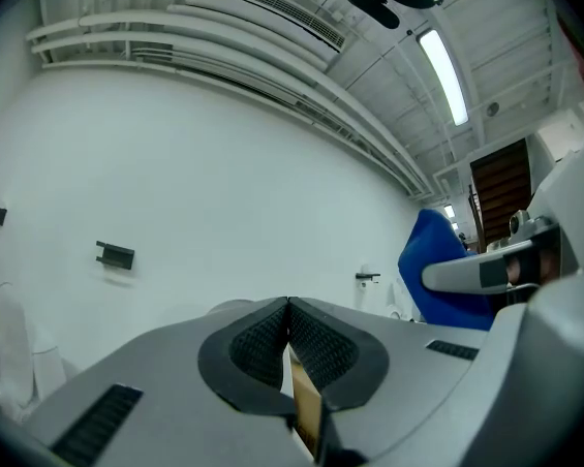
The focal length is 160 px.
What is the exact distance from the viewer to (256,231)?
97.5 centimetres

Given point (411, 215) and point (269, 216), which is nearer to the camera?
point (269, 216)

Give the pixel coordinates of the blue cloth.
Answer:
(432, 241)

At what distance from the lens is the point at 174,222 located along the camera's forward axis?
0.722 metres

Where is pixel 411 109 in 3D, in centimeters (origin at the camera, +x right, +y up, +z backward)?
(163.4, 162.2, -142.3)

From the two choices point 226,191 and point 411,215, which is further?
point 411,215

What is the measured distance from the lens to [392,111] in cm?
153.8

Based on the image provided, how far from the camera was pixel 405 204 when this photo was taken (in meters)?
2.700

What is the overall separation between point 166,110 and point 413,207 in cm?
435.1

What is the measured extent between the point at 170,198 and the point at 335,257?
4.141 ft

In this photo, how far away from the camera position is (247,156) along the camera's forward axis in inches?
41.72

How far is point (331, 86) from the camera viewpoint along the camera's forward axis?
1.052m

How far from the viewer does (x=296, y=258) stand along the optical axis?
3.574 feet

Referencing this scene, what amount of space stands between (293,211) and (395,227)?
1.834 metres

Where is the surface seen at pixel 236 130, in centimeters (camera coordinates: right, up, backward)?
(-44.3, 82.0, -105.1)

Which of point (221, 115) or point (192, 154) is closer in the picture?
point (192, 154)

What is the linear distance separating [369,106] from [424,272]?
2374mm

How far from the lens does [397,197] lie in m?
2.502
